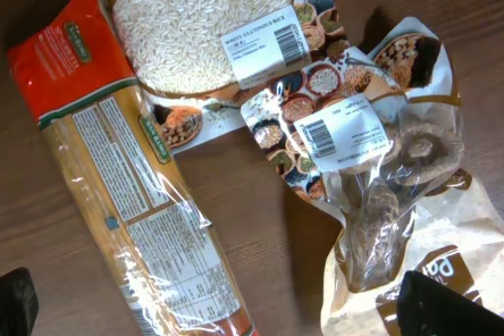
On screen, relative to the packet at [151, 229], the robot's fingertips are lower.
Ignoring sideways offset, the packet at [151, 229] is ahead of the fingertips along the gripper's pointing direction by 12.2 centimetres.
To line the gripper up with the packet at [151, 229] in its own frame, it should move 4.3 centimetres to the left and 7.1 centimetres down.
